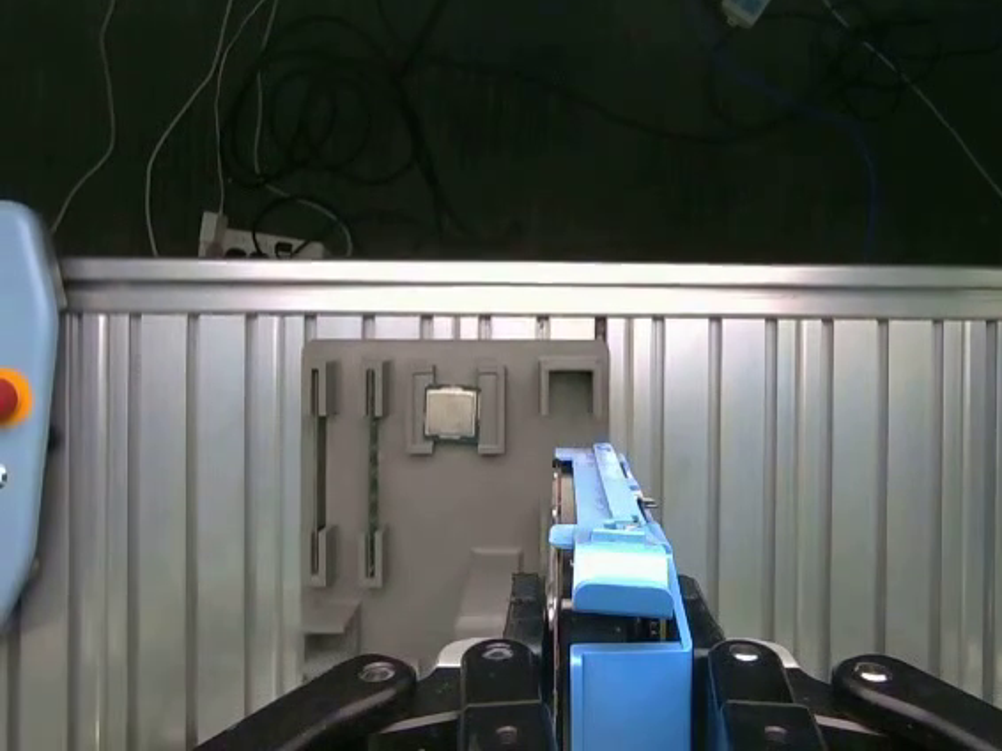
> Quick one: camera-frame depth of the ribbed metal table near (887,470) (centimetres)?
Its depth is about 48.8 centimetres.
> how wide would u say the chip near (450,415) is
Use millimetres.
34 millimetres wide.
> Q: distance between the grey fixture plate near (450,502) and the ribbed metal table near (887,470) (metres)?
Looks like 0.304 metres.
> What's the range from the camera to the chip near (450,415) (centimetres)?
About 45.9 centimetres from the camera.
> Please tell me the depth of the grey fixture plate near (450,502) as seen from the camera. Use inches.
18.5 inches or so.
